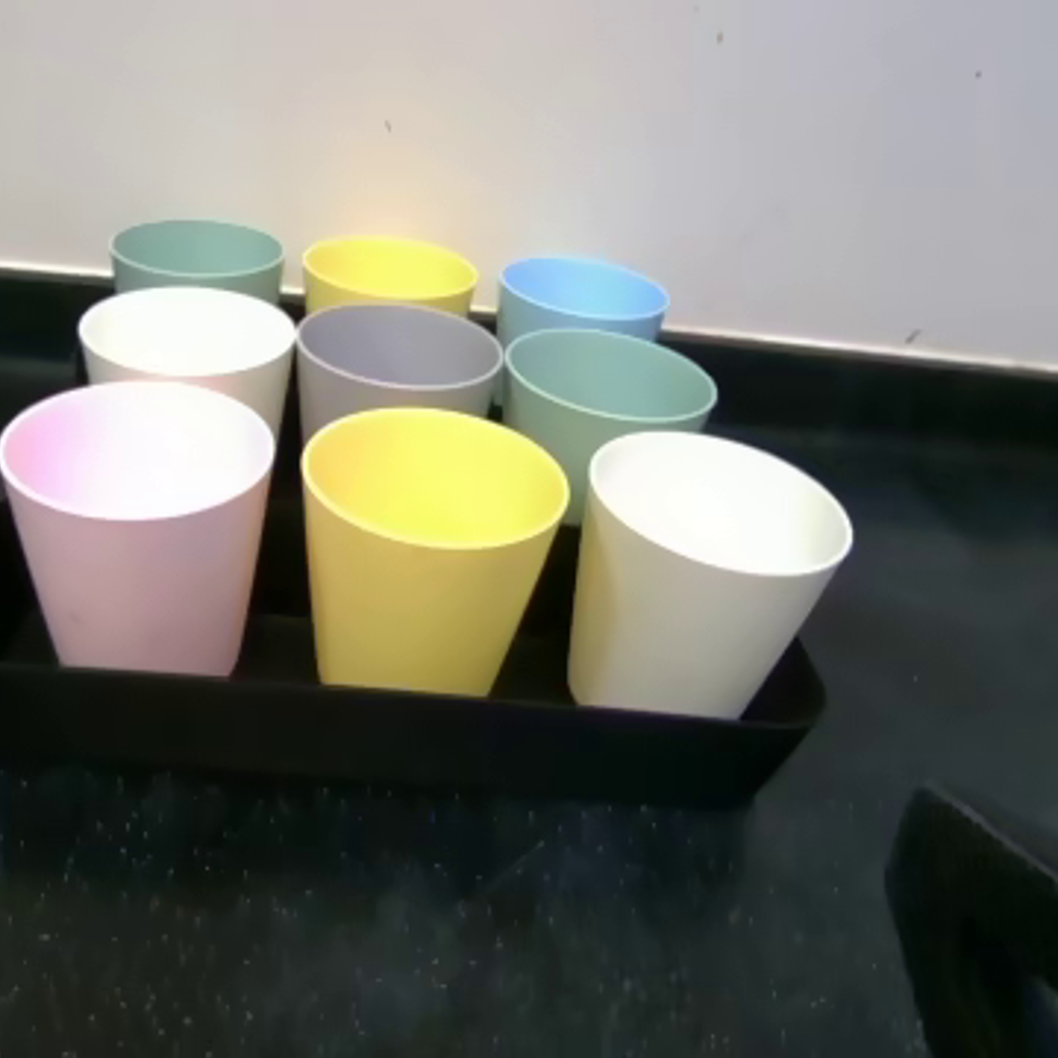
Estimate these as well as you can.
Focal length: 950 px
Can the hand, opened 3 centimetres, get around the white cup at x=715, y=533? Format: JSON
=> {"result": false}
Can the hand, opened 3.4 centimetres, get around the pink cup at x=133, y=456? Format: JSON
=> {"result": false}
